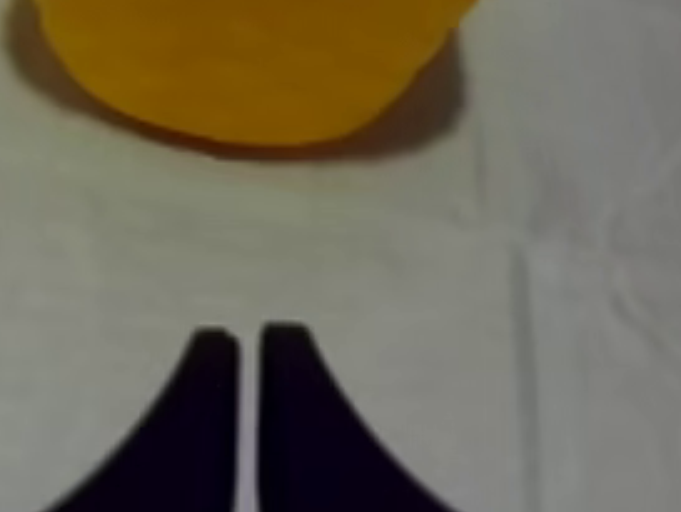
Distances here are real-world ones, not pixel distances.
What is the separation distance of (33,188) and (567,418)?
0.613 feet

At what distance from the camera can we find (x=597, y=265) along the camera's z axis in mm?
340

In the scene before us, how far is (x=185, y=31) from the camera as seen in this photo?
0.286 metres

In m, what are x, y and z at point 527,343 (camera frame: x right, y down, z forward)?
(0.061, 0.029, 0.313)

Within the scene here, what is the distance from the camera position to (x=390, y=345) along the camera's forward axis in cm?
30.1

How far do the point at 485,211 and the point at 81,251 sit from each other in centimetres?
14.1

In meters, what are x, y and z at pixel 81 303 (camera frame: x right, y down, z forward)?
(-0.078, 0.015, 0.284)

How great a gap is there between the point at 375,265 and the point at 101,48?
0.114 m

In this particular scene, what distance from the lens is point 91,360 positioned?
0.274 meters

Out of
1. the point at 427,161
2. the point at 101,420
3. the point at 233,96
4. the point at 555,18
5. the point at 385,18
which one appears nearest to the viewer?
the point at 101,420

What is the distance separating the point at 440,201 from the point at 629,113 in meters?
0.111

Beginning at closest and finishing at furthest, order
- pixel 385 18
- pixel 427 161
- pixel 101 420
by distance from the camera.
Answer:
pixel 101 420 → pixel 385 18 → pixel 427 161

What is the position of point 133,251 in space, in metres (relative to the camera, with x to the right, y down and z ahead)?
(-0.065, -0.001, 0.300)

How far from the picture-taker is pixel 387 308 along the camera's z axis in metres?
0.309

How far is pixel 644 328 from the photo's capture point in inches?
12.93

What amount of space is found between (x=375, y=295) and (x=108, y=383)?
0.297 feet

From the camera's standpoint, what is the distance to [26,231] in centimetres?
29.5

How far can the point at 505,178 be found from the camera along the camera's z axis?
1.167 ft

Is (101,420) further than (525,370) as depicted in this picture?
No

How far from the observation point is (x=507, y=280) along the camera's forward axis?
0.327 metres

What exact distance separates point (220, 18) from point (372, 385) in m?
0.119

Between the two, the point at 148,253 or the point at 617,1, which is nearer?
the point at 148,253

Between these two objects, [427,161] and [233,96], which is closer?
[233,96]
